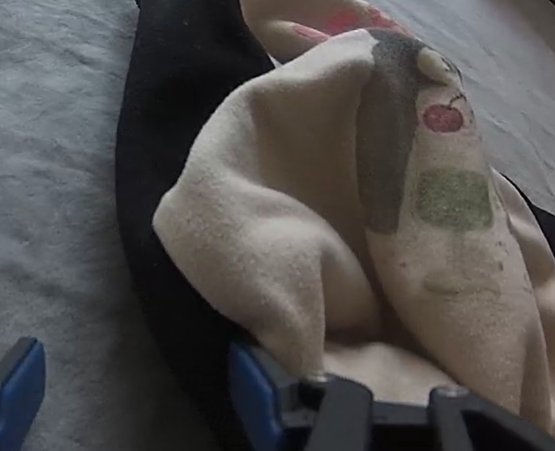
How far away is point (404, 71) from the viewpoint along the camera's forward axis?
0.21 m

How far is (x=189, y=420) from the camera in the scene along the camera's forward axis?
0.599ft

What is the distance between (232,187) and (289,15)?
5.40 inches

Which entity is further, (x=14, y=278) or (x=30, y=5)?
(x=30, y=5)

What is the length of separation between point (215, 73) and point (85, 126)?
5.7cm

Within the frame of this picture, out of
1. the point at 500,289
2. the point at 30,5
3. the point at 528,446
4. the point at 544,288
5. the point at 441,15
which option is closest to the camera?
the point at 528,446

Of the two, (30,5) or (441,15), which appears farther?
(441,15)

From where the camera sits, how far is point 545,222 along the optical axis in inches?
14.50

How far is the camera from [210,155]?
0.17 metres

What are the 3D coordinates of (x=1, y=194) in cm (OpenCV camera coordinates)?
(-9.3, -1.0, 19.0)

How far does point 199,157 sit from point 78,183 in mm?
65

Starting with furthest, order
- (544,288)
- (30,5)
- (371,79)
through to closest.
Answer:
(544,288) > (30,5) > (371,79)

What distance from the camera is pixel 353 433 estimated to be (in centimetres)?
8.7

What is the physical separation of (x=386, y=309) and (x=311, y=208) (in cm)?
4.0

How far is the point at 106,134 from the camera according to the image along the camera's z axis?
0.23 m

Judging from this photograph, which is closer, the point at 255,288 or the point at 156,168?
the point at 255,288

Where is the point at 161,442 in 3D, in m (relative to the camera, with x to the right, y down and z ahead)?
(-0.033, 0.066, 0.173)

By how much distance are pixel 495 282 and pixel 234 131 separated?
9.1cm

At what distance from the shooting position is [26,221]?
0.621ft

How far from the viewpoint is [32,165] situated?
203 mm

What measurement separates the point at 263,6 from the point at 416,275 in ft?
0.49

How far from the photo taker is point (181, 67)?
214mm

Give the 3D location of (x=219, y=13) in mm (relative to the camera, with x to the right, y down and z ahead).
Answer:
(-22, -88, 241)
